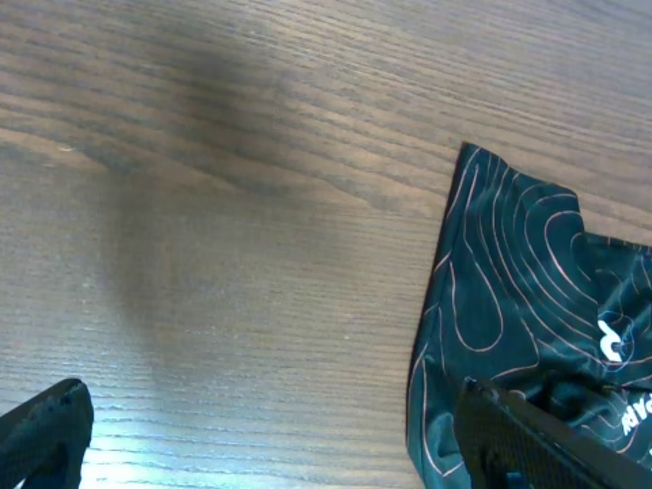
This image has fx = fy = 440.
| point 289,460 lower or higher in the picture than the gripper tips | Lower. |
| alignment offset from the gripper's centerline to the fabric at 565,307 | Right: 0.203 metres and down: 0.101 metres. |
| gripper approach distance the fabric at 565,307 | 0.185 metres. |
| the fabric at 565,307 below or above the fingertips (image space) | Above. |
